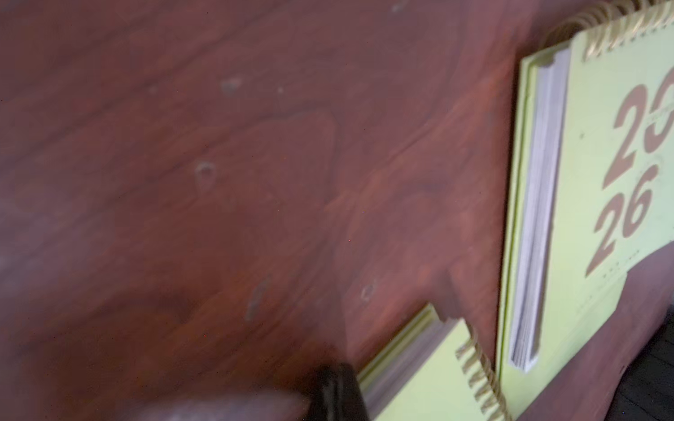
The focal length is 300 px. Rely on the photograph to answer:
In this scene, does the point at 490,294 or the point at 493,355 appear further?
the point at 493,355

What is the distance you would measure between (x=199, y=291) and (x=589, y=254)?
161 millimetres

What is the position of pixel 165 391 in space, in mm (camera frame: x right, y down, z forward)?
(-38, 38, 69)

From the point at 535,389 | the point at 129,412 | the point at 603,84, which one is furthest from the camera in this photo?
the point at 535,389

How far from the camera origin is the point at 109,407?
0.209 feet

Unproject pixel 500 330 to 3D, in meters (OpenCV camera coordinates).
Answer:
(0.079, 0.054, 0.146)

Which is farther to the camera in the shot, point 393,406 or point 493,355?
point 493,355

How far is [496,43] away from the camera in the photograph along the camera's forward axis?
8.7cm

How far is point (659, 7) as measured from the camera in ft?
0.325

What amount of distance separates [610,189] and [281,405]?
14.9 centimetres

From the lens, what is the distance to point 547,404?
0.245 meters

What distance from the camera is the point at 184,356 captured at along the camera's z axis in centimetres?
6.9

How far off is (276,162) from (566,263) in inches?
5.08

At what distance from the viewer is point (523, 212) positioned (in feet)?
0.366

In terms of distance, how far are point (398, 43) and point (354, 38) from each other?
12 mm

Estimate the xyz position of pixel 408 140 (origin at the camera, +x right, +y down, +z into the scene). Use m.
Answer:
(0.020, -0.018, 0.082)

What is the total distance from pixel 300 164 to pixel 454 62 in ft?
0.168

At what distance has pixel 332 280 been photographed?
0.085 m

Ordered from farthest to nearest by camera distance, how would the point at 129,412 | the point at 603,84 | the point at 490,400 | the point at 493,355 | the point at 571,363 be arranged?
the point at 571,363 > the point at 493,355 > the point at 490,400 > the point at 603,84 > the point at 129,412

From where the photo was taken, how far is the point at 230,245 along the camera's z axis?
0.066 metres

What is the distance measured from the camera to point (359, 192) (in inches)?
3.13

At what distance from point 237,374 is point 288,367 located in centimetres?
1.4

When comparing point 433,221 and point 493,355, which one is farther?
point 493,355
